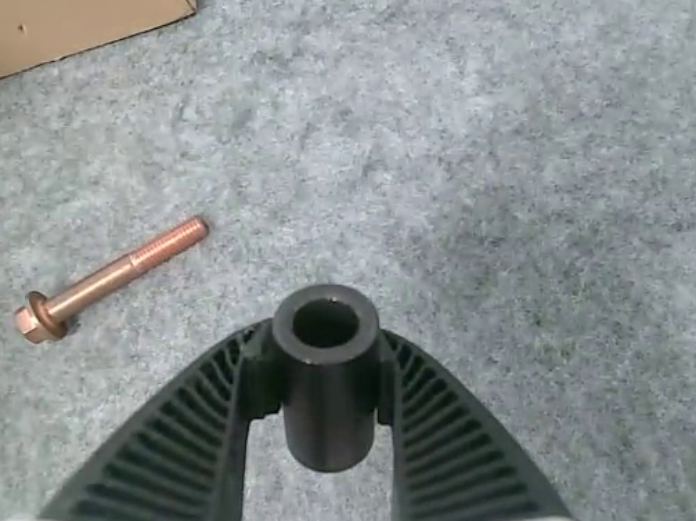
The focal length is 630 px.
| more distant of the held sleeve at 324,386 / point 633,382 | Point 633,382. |
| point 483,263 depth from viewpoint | 21.7cm. |
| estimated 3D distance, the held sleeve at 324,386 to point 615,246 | 13.6cm. |
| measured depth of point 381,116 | 23.9cm. |
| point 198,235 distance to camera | 23.5cm. |
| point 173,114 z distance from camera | 25.7cm. |
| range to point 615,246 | 21.1cm. |
